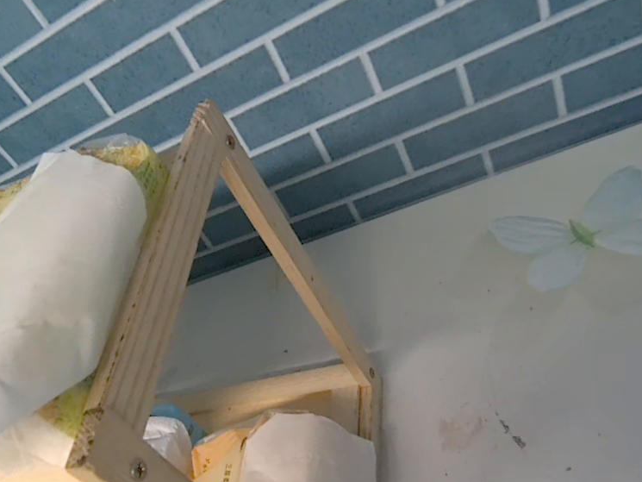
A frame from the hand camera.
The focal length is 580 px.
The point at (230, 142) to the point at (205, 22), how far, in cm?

21.3 cm

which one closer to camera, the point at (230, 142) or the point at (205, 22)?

The point at (230, 142)

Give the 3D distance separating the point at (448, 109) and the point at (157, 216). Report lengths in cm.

34.3 cm

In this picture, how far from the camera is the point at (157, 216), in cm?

23.1 cm

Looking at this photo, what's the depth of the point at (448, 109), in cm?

51.6 cm

